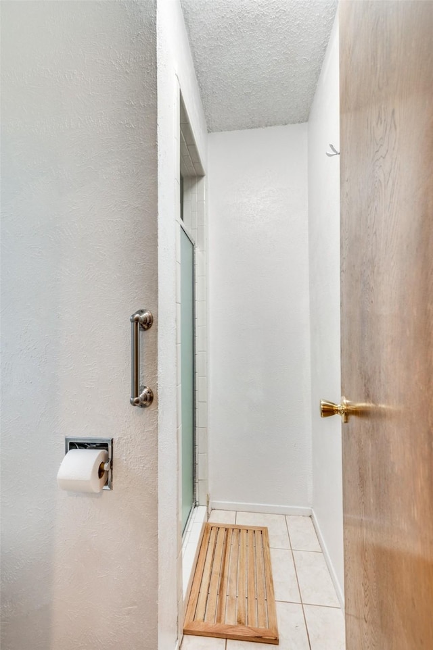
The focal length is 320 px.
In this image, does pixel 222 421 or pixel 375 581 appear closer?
pixel 375 581

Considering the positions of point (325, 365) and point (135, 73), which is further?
point (325, 365)

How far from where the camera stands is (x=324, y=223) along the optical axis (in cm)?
168

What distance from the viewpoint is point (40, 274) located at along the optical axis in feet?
3.39

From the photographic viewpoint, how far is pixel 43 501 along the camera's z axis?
101 cm

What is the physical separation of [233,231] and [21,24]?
1413 millimetres

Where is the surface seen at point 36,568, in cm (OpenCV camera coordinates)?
(-57, 77, 101)

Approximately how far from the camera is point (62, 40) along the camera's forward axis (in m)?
1.02

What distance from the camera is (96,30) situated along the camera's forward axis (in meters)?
1.00

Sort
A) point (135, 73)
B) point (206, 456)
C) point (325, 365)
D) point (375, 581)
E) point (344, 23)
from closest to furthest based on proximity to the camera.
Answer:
point (375, 581) < point (344, 23) < point (135, 73) < point (325, 365) < point (206, 456)

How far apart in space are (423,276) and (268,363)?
5.78 feet

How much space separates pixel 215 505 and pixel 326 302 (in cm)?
153

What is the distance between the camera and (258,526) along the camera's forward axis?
1.95 meters

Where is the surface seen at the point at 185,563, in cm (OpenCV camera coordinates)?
(-14, 112, 150)

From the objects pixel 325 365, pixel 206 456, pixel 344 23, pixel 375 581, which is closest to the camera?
pixel 375 581

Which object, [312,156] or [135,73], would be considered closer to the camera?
[135,73]

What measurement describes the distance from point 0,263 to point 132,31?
2.72 feet

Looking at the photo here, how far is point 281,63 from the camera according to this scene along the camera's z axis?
167 cm

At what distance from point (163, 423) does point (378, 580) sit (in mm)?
644

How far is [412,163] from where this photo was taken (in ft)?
1.44

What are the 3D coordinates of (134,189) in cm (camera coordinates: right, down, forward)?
(-25, -41, 97)

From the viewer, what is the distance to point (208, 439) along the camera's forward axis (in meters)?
2.14

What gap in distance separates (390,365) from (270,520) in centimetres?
190
